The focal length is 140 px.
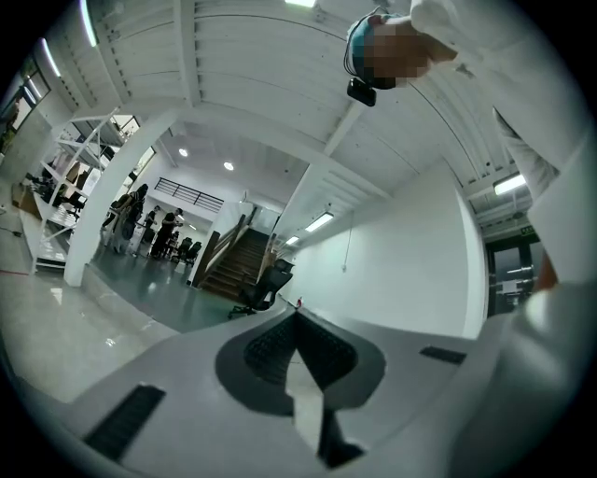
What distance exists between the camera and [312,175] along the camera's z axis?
2.03m

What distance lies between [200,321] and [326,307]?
2155 millimetres

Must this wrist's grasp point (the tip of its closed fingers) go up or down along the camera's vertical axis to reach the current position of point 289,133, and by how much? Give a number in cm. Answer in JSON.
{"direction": "up", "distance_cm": 137.3}

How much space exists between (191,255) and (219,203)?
244.0 cm

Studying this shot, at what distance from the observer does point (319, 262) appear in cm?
356.7

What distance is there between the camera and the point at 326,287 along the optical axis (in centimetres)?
288.4

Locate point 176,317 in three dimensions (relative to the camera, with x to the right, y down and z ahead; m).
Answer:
(-1.281, 0.819, 1.091)

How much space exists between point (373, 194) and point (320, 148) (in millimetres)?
1298

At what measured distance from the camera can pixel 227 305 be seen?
7.377ft

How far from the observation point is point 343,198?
2.62 meters

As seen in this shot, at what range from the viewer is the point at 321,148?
160.6cm

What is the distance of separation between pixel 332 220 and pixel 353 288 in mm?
1957

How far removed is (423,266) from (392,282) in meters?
0.42

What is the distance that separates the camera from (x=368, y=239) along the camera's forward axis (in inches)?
85.80

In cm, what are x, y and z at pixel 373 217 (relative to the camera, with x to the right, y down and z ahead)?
(127.8, -39.5, 222.1)

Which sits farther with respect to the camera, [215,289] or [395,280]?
[215,289]

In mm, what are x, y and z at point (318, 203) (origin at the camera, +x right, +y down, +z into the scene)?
(443, -808, 3064)

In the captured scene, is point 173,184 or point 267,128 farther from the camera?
point 173,184

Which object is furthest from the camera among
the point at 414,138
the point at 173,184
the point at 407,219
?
the point at 173,184

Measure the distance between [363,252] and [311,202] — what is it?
1.57 meters

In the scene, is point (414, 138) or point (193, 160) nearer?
point (414, 138)

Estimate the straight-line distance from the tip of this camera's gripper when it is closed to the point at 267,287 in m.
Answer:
1.90

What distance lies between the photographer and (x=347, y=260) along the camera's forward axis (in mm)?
2537

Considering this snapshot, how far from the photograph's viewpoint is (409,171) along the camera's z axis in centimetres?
156.3

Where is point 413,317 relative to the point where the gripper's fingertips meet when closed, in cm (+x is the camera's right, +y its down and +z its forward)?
(116.4, 74.1, 98.0)

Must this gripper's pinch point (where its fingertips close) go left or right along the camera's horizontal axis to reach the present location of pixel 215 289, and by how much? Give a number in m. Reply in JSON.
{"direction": "left", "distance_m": 1.789}

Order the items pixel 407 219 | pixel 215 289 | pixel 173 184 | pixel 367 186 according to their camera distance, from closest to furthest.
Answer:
pixel 407 219
pixel 367 186
pixel 215 289
pixel 173 184
